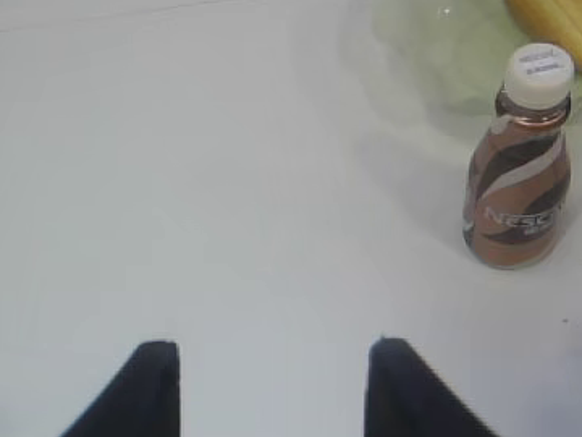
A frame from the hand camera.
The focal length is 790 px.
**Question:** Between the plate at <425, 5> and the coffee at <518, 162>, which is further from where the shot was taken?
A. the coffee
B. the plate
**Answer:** B. the plate

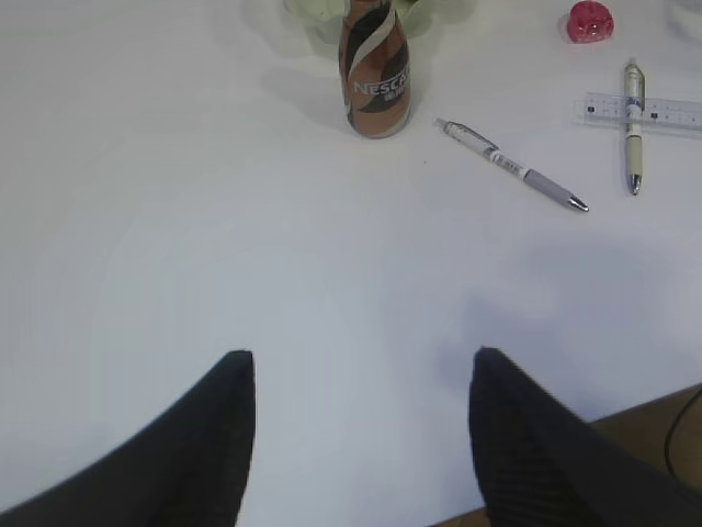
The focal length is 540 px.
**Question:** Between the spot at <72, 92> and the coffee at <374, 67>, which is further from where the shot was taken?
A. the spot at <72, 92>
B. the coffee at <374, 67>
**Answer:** A. the spot at <72, 92>

